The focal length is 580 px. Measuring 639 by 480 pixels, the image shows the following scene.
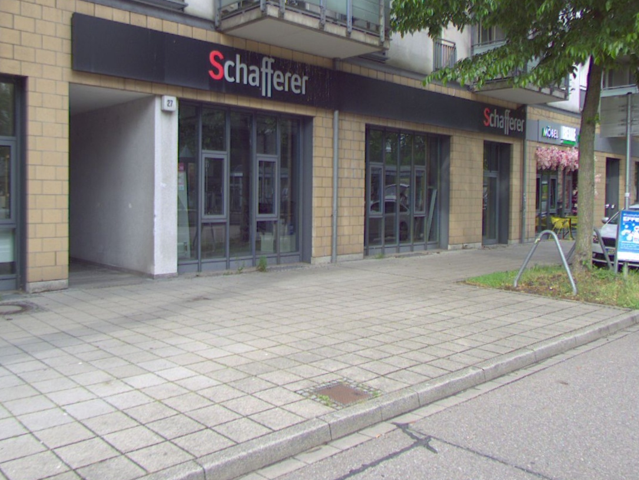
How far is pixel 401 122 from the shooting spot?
14.1m

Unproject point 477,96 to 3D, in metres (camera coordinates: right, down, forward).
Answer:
(4.32, -3.83, 16.60)

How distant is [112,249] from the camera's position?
1060cm

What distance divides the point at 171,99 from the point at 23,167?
2.62 m

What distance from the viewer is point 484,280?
34.3ft

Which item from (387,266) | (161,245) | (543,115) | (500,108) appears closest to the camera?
(161,245)

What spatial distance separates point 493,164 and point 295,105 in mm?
10100

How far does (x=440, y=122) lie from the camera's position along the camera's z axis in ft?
49.8

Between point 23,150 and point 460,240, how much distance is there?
458 inches

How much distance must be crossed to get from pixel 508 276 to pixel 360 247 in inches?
141

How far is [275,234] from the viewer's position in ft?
48.0

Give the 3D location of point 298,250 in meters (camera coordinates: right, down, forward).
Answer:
(-0.45, 0.22, 12.40)

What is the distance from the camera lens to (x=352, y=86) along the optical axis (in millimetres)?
12502

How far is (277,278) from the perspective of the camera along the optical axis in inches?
391

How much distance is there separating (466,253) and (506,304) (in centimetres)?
679

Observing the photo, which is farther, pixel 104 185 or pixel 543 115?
pixel 543 115

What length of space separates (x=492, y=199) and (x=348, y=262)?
9.14 m

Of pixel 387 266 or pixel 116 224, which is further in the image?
pixel 387 266

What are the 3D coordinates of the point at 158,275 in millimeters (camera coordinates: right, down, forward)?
(-2685, 579, 9560)

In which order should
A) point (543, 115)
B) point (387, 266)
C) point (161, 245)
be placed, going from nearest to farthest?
point (161, 245), point (387, 266), point (543, 115)

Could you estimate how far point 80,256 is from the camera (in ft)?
37.7

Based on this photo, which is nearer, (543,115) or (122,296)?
(122,296)

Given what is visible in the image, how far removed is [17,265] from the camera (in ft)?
26.7
